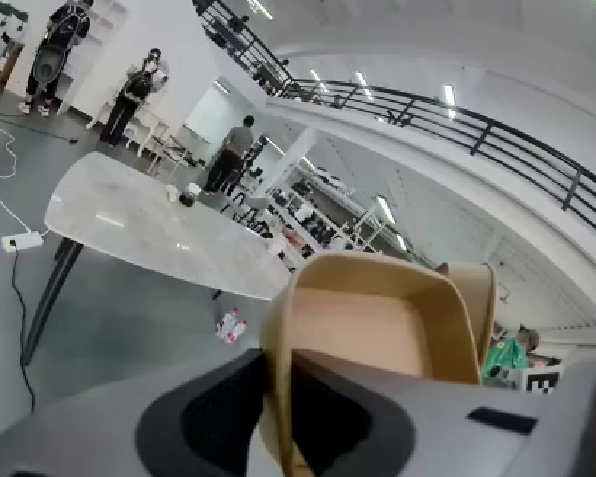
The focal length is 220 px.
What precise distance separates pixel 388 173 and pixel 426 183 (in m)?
1.515

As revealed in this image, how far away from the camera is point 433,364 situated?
0.163 meters

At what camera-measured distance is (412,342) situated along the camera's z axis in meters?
0.167

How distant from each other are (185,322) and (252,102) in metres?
5.676

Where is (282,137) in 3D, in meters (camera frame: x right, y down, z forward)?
(-0.360, -2.697, 5.567)

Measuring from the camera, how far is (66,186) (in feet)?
1.394

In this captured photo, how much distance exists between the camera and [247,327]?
5.599 feet

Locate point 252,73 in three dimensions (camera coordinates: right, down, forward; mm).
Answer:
(-1067, -4314, 4876)

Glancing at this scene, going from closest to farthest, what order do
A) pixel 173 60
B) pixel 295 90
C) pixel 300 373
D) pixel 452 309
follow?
pixel 300 373
pixel 452 309
pixel 173 60
pixel 295 90

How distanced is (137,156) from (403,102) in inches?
177.51

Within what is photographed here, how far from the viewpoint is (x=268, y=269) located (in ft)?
3.641

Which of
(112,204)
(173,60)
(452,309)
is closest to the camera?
(452,309)

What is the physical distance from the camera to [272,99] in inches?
202.34

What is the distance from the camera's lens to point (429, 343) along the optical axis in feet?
0.557

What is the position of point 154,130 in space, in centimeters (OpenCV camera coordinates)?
(-235.0, -186.5, 301.5)

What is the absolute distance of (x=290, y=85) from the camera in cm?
531.8

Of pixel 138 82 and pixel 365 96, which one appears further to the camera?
pixel 365 96

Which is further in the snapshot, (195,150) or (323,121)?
(195,150)

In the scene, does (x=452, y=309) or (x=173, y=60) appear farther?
(x=173, y=60)

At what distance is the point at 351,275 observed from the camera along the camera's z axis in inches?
5.93

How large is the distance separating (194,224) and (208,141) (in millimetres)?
5465

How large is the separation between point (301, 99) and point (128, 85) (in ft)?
12.773

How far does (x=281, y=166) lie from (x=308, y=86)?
8.332ft
